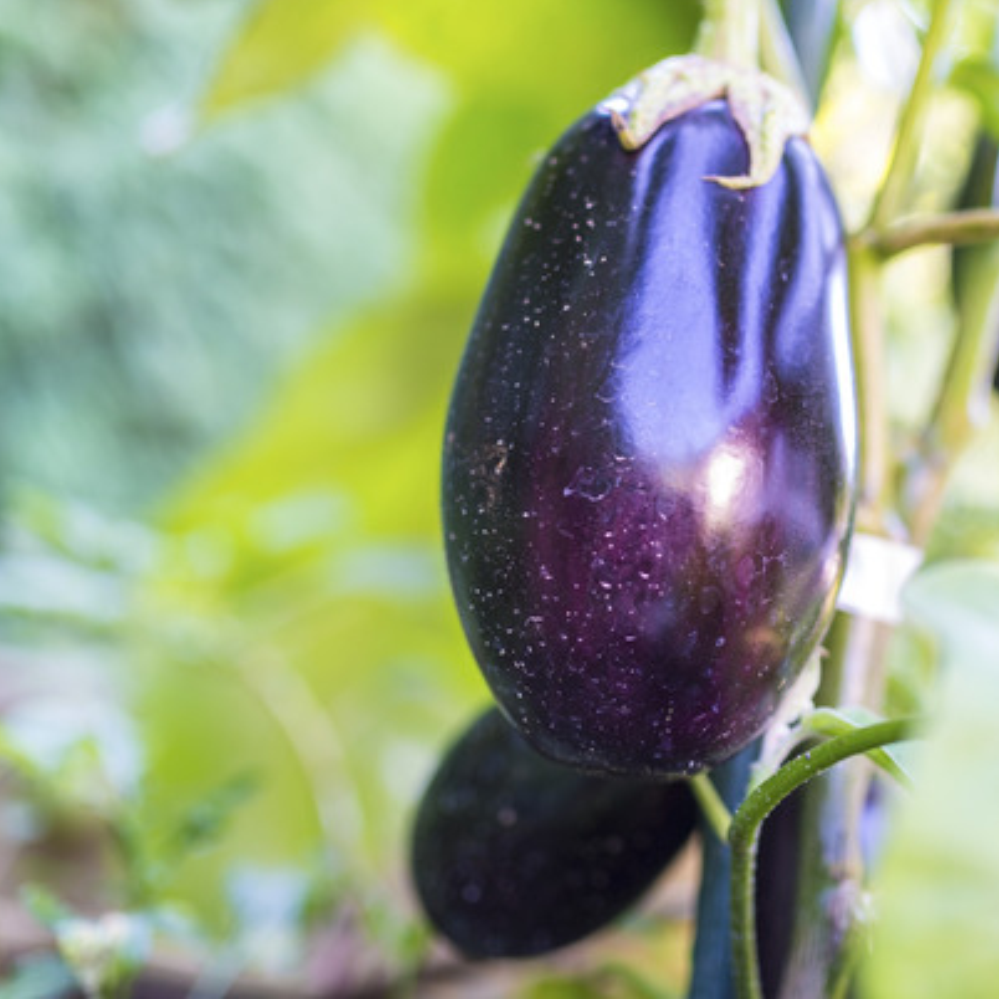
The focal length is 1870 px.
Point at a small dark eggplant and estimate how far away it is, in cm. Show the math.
Location: (652, 446)
Opposite edges: (622, 769), (687, 113)
Size in pixels = sqrt((687 - 622)**2 + (769 - 113)**2) = 659 px
Actual size ~ 14.1 cm
Depth = focal length * actual size / size in pixels = 1870 * 14.1 / 659 = 40.0 cm
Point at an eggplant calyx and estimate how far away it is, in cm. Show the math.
Location: (711, 85)
Opposite edges: (612, 93), (808, 127)
Size in pixels = sqrt((808 - 612)**2 + (127 - 93)**2) = 199 px
Actual size ~ 4.8 cm
Depth = focal length * actual size / size in pixels = 1870 * 4.8 / 199 = 45.1 cm
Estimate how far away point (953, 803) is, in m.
0.28
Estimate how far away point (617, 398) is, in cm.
39.3
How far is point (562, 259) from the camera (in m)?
0.42
